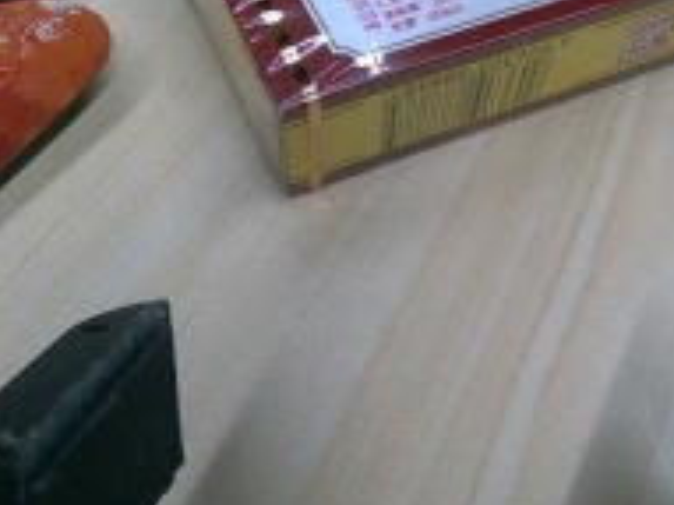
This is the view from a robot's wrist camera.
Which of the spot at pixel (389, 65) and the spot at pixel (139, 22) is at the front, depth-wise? The spot at pixel (389, 65).
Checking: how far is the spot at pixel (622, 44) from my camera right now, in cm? 13.7 centimeters.
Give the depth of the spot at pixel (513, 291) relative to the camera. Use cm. 12.7 centimeters.
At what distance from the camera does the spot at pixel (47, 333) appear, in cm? 12.5 centimeters.
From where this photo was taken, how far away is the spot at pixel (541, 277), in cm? 12.9 centimeters.
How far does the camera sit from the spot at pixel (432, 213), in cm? 13.5 centimeters.
